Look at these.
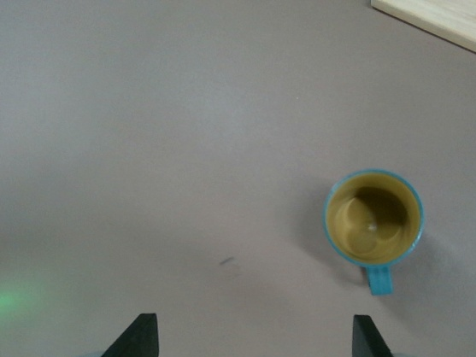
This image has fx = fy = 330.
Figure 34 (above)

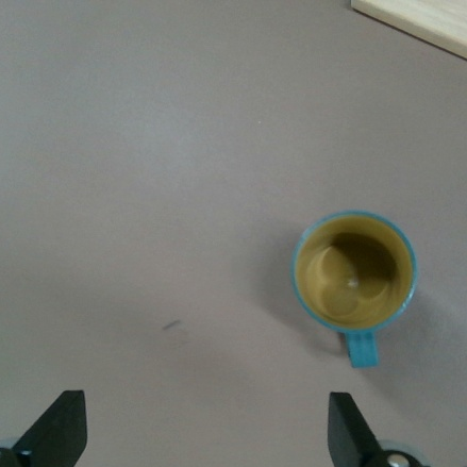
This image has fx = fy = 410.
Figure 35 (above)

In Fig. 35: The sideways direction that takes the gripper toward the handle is right.
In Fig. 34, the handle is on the right.
